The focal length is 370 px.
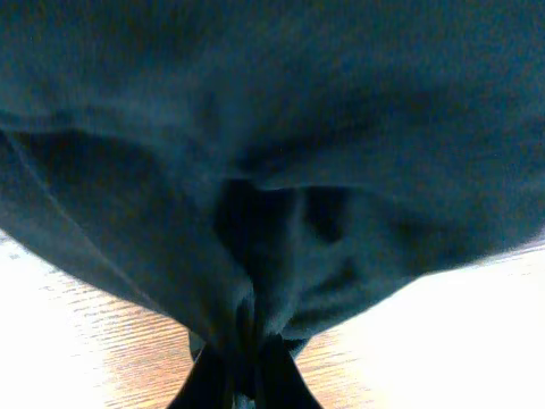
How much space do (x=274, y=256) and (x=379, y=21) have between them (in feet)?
0.218

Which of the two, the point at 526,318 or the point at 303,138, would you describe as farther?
the point at 526,318

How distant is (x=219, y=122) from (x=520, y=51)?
0.270ft

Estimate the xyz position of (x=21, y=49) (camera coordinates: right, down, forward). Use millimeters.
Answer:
(-54, -33, 75)

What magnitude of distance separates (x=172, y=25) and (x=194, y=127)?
0.024 m

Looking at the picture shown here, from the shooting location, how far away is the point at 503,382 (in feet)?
0.537

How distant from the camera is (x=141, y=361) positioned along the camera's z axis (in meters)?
0.117

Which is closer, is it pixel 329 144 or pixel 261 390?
pixel 261 390

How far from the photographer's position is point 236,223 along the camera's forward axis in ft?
0.340

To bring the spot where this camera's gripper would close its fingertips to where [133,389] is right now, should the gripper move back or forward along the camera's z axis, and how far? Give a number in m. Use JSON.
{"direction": "forward", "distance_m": 0.026}

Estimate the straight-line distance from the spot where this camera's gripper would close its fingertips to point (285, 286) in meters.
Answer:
0.020

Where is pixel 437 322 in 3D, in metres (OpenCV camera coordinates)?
(0.061, 0.043, 0.139)

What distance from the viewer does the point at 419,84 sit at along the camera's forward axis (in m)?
0.101

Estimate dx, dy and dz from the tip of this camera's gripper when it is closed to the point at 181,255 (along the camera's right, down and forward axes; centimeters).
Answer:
(-1.8, -2.0, 0.5)

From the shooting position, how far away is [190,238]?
100 millimetres

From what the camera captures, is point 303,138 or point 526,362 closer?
point 303,138

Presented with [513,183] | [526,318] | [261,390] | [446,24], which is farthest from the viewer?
[526,318]

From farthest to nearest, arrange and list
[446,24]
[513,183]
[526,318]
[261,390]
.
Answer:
[526,318] → [513,183] → [446,24] → [261,390]

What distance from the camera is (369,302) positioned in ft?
0.405

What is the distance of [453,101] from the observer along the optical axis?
0.346ft

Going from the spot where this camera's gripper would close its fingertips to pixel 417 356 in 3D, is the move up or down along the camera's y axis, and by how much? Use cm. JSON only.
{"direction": "down", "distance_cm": 2.4}

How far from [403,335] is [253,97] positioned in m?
0.102

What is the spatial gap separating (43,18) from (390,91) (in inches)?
3.32

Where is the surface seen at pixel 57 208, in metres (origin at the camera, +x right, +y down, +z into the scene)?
(-0.055, 0.001, 0.091)

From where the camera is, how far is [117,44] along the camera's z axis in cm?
8.0

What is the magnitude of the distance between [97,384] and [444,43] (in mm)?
145

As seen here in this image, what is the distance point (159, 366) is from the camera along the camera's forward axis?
0.392ft
